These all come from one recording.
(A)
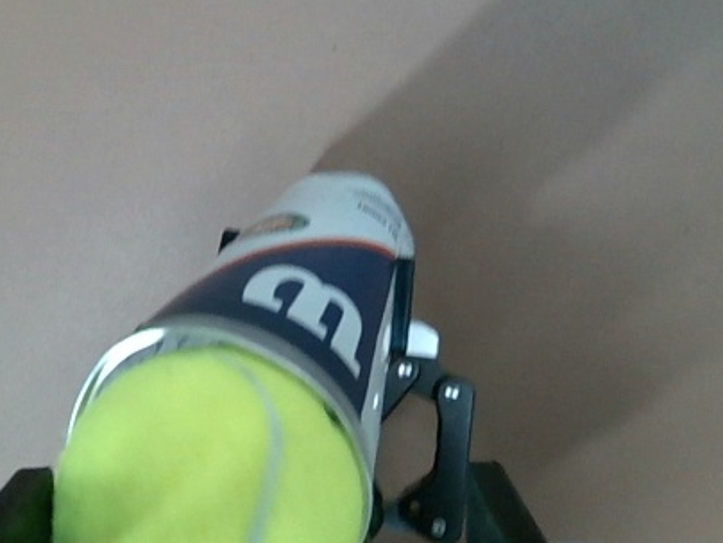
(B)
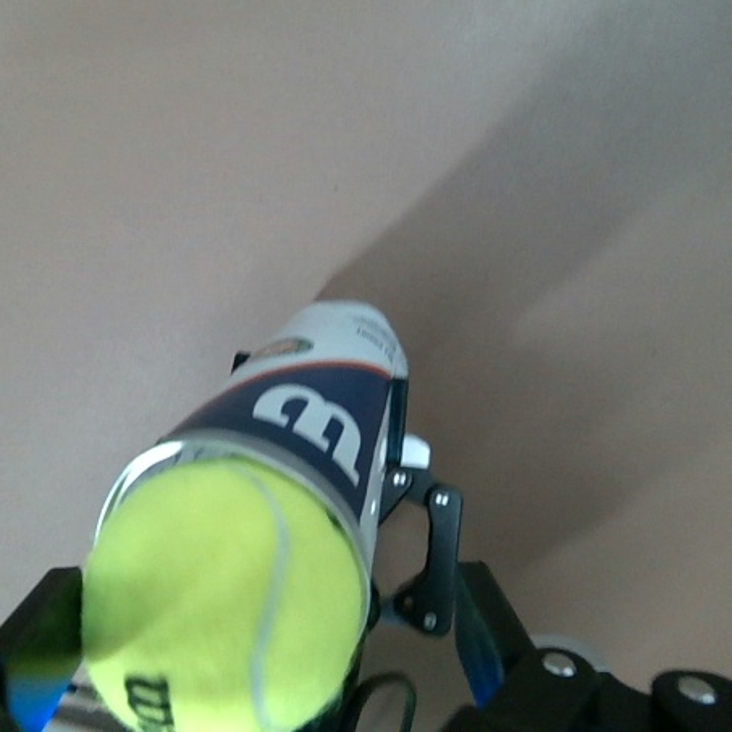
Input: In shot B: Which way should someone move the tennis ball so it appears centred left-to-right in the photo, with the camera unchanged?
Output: right
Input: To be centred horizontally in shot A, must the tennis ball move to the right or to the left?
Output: right
